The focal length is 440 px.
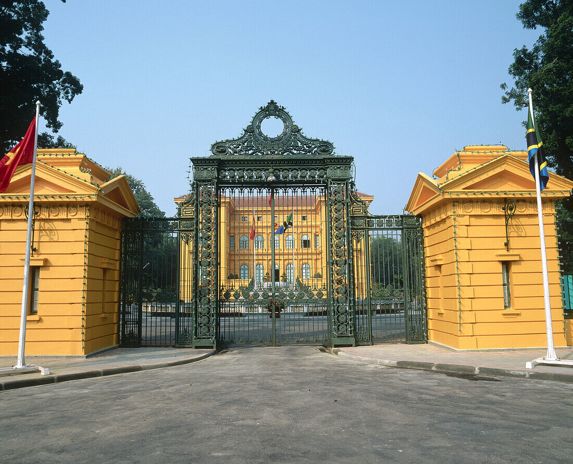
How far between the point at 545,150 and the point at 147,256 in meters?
21.1

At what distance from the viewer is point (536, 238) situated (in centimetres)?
1266

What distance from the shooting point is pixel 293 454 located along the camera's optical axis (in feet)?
15.2

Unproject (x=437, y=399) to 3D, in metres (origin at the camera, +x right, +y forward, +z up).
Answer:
(2.42, 7.09, -2.68)

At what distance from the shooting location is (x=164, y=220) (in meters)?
14.7

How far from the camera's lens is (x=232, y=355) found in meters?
13.4

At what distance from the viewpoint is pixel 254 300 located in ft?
48.1

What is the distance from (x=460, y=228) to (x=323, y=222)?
844cm

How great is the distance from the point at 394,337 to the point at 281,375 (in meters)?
7.56

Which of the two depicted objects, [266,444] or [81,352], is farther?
[81,352]

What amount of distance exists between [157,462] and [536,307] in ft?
37.5

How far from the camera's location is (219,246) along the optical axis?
1459 centimetres

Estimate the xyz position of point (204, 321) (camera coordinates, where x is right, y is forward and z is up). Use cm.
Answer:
(-258, 1395, -280)

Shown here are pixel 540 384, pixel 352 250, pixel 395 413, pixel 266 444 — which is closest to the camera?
pixel 266 444

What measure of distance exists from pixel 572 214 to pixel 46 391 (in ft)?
86.9

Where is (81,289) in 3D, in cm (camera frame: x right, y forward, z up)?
(-558, 1205, -157)

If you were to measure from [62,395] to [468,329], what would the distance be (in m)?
9.90

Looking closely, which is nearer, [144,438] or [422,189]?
[144,438]

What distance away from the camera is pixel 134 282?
47.8ft

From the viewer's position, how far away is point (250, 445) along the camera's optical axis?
4.90 meters

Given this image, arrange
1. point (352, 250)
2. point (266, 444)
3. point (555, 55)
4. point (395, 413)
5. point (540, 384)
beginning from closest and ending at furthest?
1. point (266, 444)
2. point (395, 413)
3. point (540, 384)
4. point (352, 250)
5. point (555, 55)

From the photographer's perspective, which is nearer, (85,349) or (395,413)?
(395,413)

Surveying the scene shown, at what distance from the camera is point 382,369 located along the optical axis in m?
10.4
